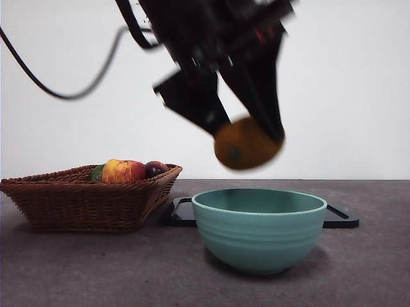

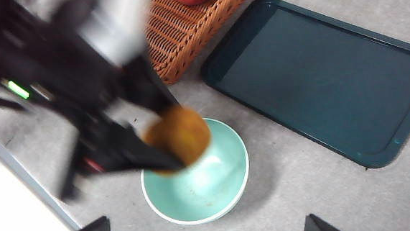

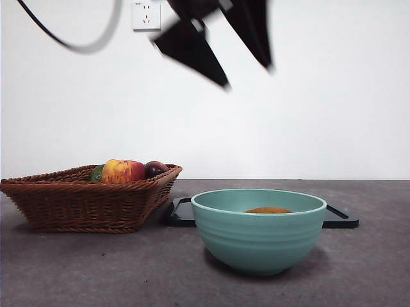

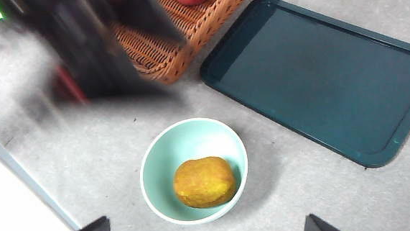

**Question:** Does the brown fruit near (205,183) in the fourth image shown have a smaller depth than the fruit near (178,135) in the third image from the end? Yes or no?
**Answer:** No

